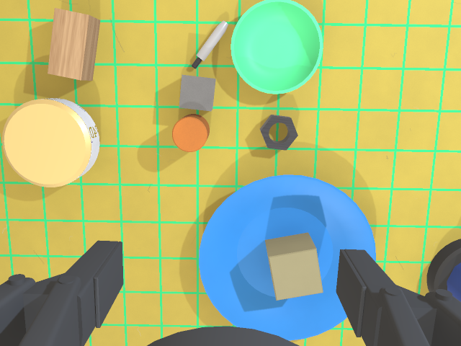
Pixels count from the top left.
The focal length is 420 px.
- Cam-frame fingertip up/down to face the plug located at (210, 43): Up
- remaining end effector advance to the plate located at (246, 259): 0.270 m
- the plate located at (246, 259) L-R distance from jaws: Right: 0.014 m
